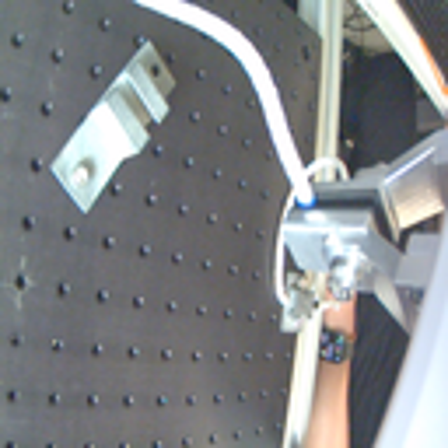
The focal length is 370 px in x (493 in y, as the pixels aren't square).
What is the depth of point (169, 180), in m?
0.24
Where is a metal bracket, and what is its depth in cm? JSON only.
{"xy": [113, 131], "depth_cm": 20.1}
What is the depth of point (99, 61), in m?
0.21
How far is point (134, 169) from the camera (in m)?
0.23
